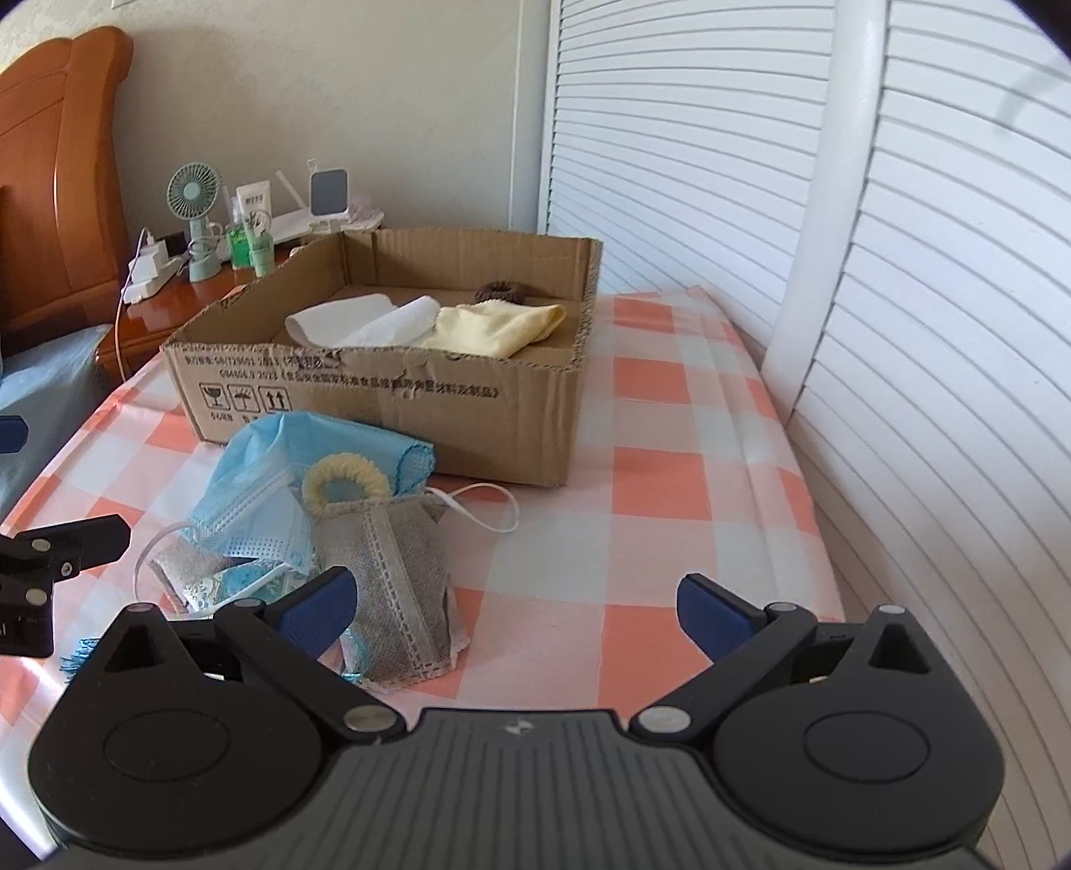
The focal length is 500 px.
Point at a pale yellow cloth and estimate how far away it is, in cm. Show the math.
Location: (496, 327)
Endpoints: (435, 323), (551, 333)
Apparent size = √((551 - 435)² + (333 - 323)²) = 116 px
Actual size ≈ 8.6 cm
Distance = focal length × actual size / apparent size = 500 × 8.6 / 116 = 37.1 cm
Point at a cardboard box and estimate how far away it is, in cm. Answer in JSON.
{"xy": [496, 418], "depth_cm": 23.9}
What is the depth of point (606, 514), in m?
0.26
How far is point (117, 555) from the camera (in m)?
0.14
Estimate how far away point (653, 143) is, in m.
0.54
